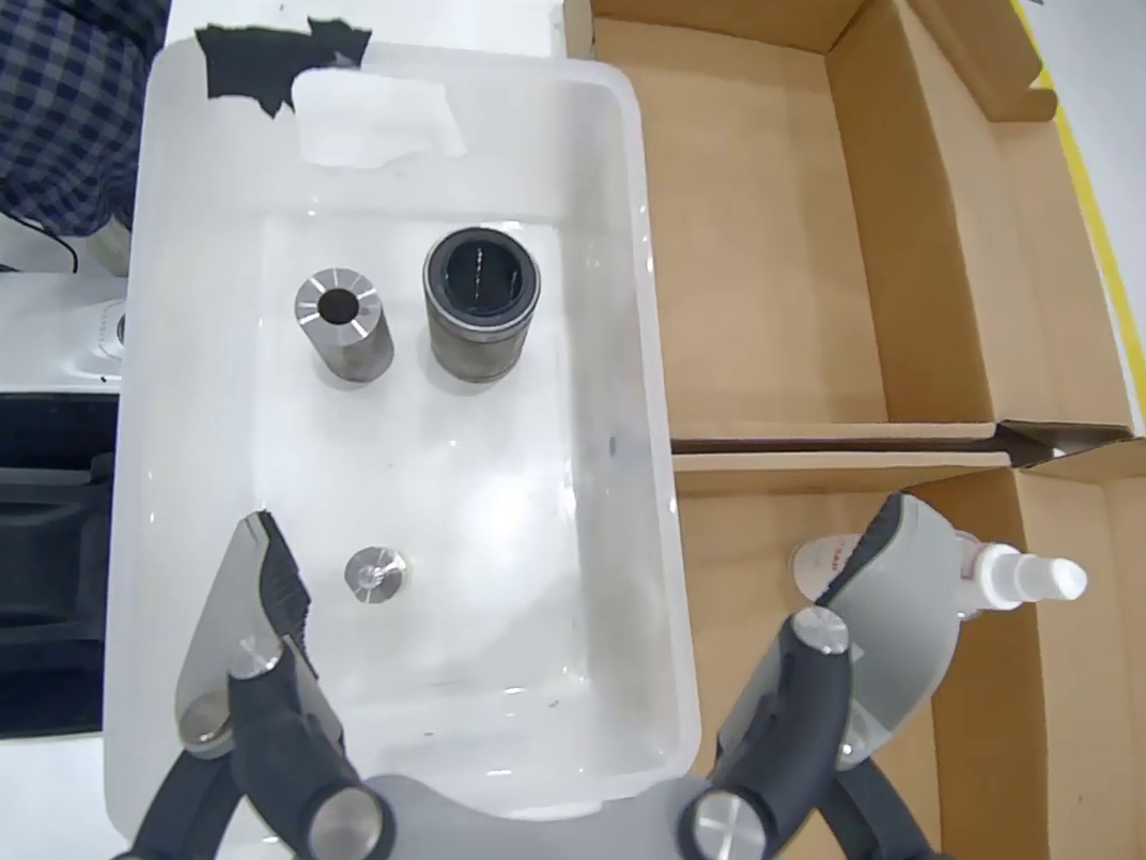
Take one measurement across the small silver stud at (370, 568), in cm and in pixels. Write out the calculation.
True size ≈ 2.6 cm
Opposite edges: (355, 553), (396, 594)
Size in the image = √((396 − 355)² + (594 − 553)²) = 58 px
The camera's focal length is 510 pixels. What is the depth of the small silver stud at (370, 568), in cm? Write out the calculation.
Depth = focal length × true size / size in the image = 510 × 2.6 / 58 = 22.9 cm
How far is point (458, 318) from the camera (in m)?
0.220
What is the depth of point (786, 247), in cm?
33.6
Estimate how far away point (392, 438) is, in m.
0.279
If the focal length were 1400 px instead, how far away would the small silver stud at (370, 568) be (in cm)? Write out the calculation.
Depth = focal length × true size / size in the image = 1400 × 2.6 / 58 = 62.8 cm
